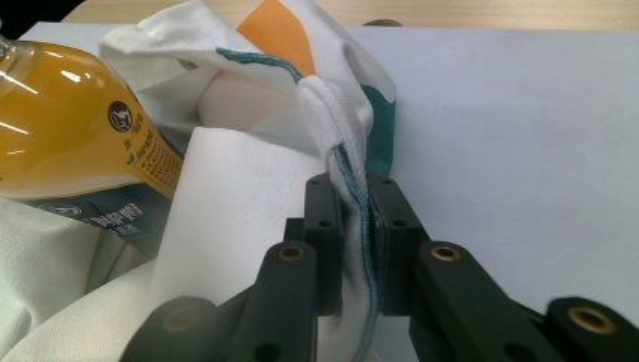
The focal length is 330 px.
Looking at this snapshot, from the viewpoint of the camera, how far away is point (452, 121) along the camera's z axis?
216 millimetres

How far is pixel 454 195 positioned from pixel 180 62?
6.92 inches

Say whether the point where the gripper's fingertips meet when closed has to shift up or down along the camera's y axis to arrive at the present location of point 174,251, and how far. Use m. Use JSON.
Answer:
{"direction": "down", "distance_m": 0.020}

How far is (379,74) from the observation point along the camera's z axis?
217 millimetres

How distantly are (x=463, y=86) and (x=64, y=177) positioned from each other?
23.1 cm

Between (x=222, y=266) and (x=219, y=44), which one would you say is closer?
(x=222, y=266)

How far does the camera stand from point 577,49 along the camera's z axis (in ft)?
0.73

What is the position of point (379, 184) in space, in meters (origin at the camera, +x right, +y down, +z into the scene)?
(0.019, 0.001, 0.102)

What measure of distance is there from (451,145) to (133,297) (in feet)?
0.63

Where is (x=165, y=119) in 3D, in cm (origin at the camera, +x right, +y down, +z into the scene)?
(-9.4, -3.7, 19.9)

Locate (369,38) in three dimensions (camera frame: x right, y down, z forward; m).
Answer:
(0.044, -0.122, 0.281)

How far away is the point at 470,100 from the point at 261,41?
14.2 cm

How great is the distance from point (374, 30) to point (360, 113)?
0.18m

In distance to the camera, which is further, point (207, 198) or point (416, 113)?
point (416, 113)

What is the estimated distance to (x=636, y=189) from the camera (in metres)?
0.17

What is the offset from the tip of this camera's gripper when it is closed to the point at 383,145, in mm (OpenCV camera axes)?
(30, -28, 86)

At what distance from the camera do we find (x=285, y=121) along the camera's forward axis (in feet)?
0.56

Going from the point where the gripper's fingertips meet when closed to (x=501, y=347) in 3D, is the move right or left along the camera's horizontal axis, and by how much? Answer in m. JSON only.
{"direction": "right", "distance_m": 0.018}

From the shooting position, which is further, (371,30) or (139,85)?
(371,30)

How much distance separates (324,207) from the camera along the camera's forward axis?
0.09m

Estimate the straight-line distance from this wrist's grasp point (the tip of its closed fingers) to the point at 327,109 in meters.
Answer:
0.03

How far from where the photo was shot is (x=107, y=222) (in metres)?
0.14

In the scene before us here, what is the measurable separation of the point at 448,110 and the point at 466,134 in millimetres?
23

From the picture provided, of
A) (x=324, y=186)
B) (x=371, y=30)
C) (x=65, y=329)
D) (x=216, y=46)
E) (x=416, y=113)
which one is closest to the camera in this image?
(x=324, y=186)

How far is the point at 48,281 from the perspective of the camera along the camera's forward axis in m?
0.15

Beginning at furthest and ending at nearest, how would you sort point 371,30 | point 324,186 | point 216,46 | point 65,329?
point 371,30 → point 216,46 → point 65,329 → point 324,186

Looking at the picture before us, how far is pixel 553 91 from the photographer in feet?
0.68
